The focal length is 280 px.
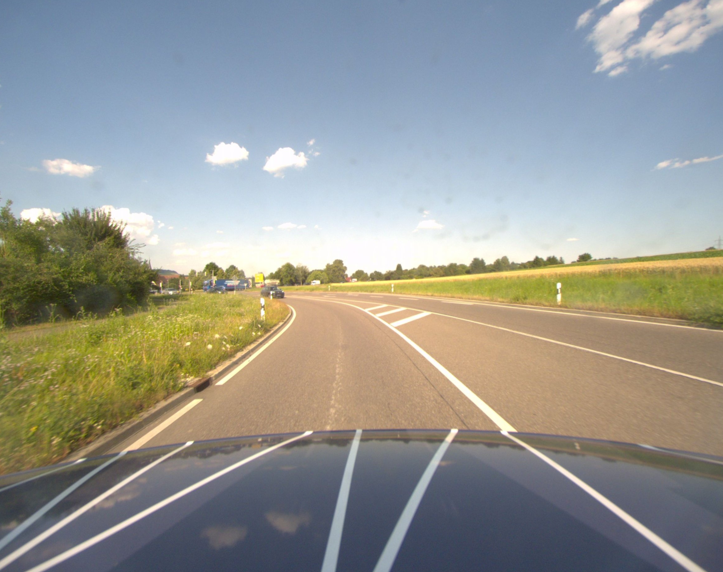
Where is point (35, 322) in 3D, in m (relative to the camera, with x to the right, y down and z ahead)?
(-13.59, 1.54, 11.66)

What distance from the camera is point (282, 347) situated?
7.78 meters

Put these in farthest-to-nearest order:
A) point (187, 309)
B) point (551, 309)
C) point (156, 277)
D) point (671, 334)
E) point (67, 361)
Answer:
point (156, 277)
point (187, 309)
point (551, 309)
point (671, 334)
point (67, 361)

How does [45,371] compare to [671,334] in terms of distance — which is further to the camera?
[671,334]

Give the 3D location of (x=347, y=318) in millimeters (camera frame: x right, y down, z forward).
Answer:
(-668, 1575, 13703)

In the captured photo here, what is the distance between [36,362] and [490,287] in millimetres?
22498

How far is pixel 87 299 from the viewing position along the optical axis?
13.6 metres

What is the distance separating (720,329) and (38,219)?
92.9 feet

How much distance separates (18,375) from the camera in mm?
3973

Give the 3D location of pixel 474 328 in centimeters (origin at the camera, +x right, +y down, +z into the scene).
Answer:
(373, 140, 924)

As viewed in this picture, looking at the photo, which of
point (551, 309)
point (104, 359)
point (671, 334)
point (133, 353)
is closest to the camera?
point (104, 359)

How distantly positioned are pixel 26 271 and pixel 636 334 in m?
20.1

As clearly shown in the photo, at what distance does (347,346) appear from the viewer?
7.58m

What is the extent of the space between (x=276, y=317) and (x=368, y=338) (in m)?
5.64

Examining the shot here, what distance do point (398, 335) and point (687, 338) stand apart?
6800 mm

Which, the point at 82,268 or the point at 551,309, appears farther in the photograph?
the point at 82,268

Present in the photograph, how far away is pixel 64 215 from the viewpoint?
25.1 metres

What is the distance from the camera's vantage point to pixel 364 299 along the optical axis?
2715cm

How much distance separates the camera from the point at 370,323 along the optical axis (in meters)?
11.5

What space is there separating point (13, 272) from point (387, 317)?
47.2ft

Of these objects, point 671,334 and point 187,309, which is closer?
point 671,334

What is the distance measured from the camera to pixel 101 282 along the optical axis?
14786 millimetres

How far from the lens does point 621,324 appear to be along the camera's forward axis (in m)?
8.56
